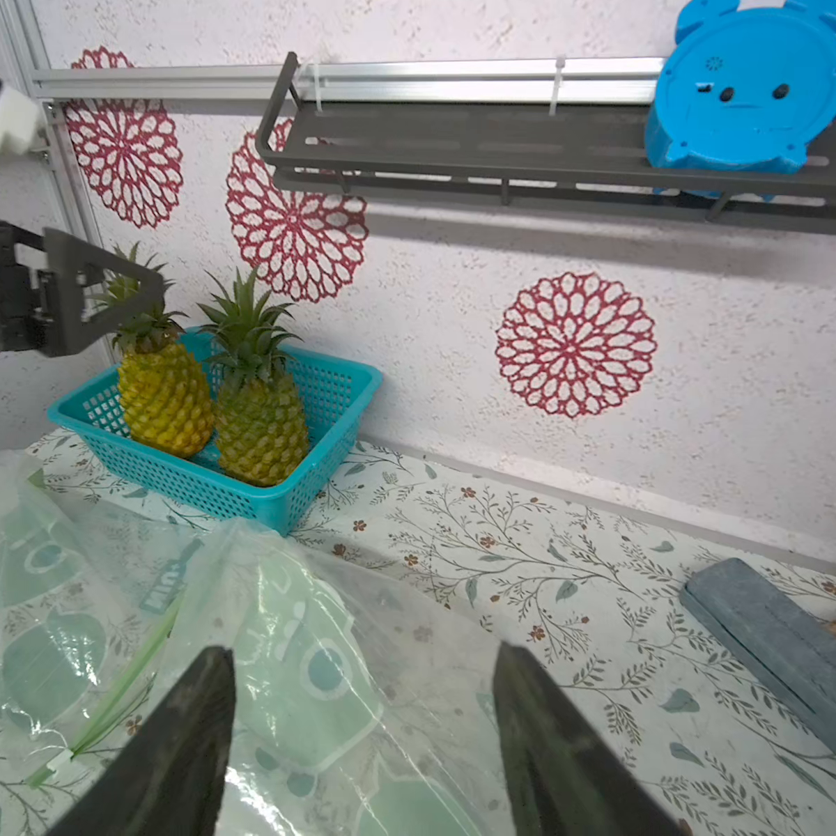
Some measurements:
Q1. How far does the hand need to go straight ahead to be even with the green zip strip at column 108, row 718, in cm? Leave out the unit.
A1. 17.6

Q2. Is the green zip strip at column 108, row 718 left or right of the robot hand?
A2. left

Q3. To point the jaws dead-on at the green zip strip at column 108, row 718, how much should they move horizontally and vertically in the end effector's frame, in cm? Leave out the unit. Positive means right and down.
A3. (-21.6, 30.0)

